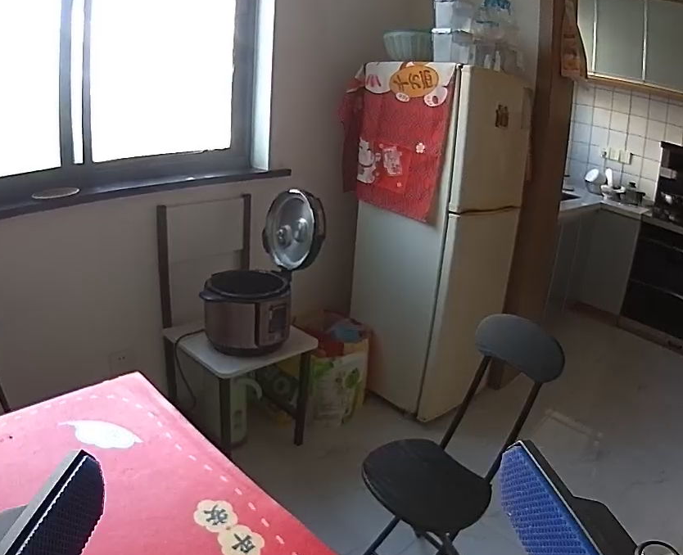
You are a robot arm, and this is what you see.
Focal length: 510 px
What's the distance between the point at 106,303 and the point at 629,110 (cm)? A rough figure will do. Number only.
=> 366
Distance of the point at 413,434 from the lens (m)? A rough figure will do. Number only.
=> 1.89
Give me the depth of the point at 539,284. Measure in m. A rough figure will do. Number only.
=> 2.25
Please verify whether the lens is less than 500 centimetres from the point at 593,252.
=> Yes
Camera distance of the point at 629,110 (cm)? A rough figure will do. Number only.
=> 321
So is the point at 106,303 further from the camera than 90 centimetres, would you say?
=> Yes
